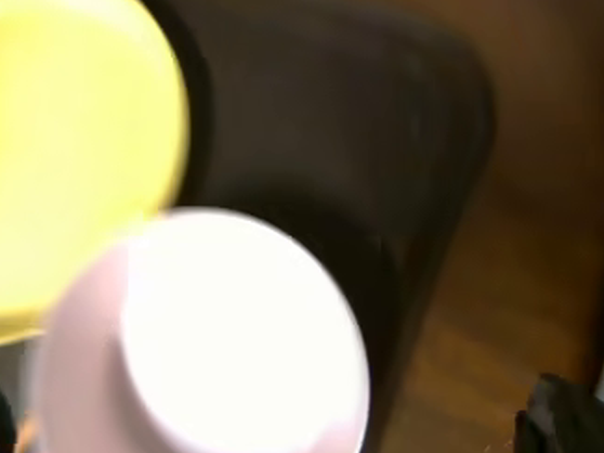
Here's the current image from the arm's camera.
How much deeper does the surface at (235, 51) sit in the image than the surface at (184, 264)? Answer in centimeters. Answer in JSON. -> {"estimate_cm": 5.4}
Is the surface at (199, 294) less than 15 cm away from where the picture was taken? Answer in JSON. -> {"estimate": false}
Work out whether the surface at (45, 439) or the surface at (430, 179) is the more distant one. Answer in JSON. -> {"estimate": "surface at (430, 179)"}
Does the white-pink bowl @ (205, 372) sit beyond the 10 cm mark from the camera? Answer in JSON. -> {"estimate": true}
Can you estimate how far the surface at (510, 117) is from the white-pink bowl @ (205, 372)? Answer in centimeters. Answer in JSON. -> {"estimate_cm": 17.3}
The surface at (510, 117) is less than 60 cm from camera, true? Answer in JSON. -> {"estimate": true}
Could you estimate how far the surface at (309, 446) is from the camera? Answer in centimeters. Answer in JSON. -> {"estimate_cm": 23.2}
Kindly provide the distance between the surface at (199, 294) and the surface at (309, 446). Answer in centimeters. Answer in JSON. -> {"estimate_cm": 7.3}
